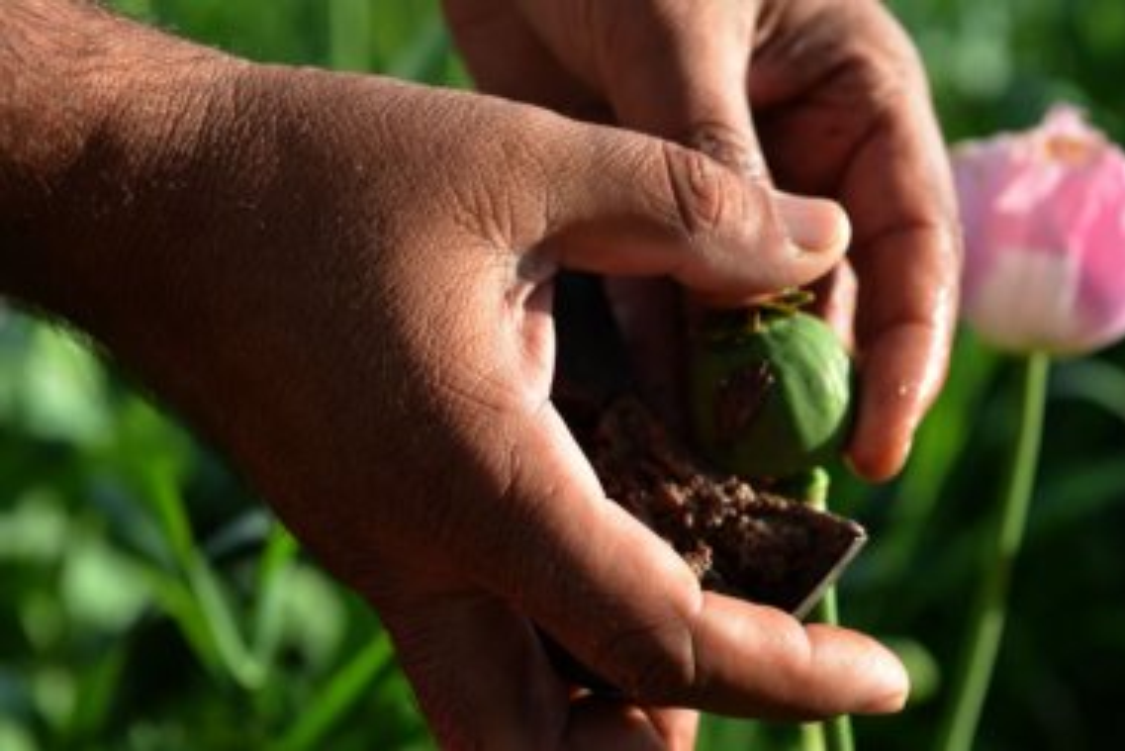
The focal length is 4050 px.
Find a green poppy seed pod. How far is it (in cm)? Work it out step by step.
Location: (770, 393)
Opposite edges: (758, 310), (785, 476)
Size in the image = √((785 - 758)² + (476 - 310)²) = 168 px
Real size ≈ 3.6 cm
Depth = focal length × real size / size in the image = 4050 × 3.6 / 168 = 86.8 cm
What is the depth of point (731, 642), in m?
0.802
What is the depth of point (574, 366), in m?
0.888
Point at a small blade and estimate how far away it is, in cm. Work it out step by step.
Location: (684, 482)
Opposite edges: (556, 292), (808, 612)
Size in the image = √((808 - 556)² + (612 - 292)²) = 407 px
Real size ≈ 8.6 cm
Depth = focal length × real size / size in the image = 4050 × 8.6 / 407 = 85.6 cm
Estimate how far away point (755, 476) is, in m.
0.867
